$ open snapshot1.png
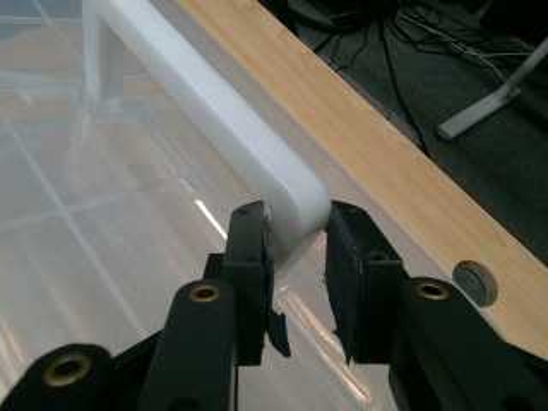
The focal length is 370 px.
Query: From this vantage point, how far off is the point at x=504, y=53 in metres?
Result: 1.66 m
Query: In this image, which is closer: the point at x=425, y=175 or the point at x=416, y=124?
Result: The point at x=425, y=175
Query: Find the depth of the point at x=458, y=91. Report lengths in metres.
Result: 1.55 m
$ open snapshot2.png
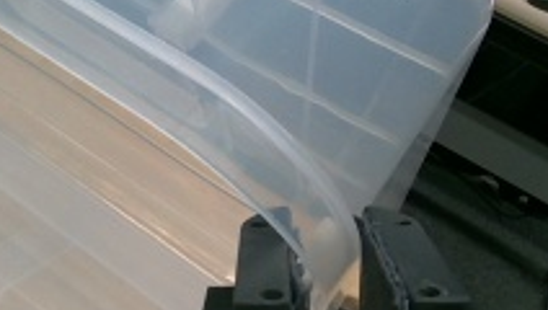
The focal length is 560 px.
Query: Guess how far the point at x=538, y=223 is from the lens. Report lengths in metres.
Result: 2.02 m
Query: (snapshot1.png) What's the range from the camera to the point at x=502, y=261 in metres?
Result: 0.40 m
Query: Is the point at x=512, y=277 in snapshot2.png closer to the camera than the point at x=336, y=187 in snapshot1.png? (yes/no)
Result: No
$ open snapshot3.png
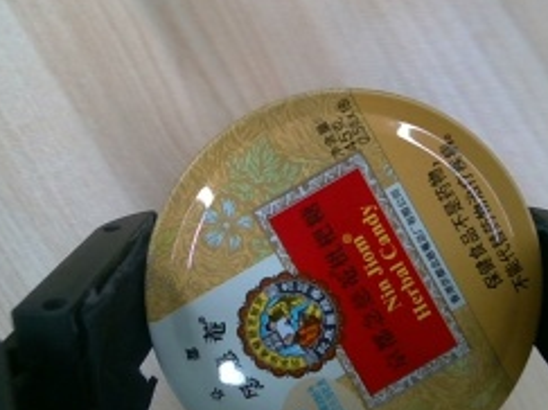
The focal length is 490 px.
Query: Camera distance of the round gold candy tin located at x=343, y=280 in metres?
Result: 0.08 m
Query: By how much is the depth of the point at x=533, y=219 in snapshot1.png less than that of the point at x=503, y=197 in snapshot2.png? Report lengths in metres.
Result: 0.78 m
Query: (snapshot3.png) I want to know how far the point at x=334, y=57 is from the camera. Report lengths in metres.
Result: 0.15 m
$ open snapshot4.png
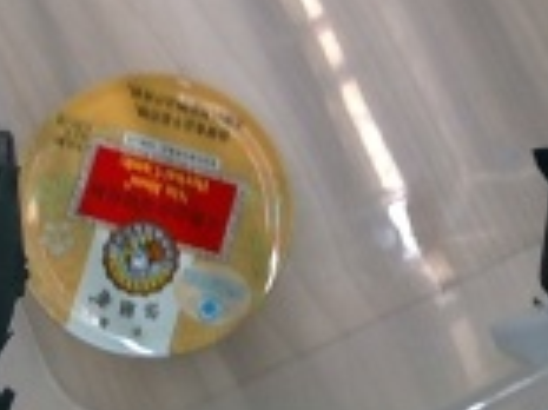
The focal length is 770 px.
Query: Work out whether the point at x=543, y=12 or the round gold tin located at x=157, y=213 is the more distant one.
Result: The point at x=543, y=12
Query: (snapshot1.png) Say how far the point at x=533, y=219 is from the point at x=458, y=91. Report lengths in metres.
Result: 0.59 m
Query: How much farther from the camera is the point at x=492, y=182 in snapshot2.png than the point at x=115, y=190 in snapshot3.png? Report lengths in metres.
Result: 1.95 m
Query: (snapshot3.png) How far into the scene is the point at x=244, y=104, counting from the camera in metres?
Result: 0.15 m
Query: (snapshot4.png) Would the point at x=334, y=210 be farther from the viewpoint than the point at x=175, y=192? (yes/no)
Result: Yes
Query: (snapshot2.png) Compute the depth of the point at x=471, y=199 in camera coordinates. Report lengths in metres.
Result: 2.01 m
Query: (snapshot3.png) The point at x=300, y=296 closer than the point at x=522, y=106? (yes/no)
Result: Yes
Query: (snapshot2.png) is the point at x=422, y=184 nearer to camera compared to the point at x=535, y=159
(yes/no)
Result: No
